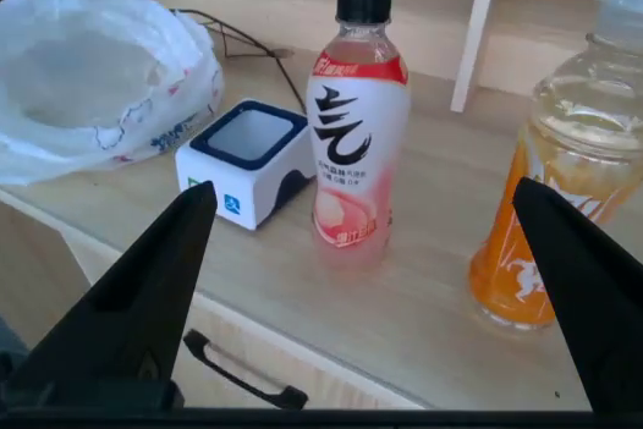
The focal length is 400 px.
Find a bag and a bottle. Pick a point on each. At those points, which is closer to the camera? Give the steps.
Bag: at (86, 75), depth ≈ 57.4 cm
Bottle: at (602, 127), depth ≈ 19.5 cm
Depths: 19.5 < 57.4
Closer to the camera: bottle
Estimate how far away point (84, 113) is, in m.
0.539
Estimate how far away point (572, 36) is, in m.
0.508
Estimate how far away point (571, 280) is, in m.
0.094
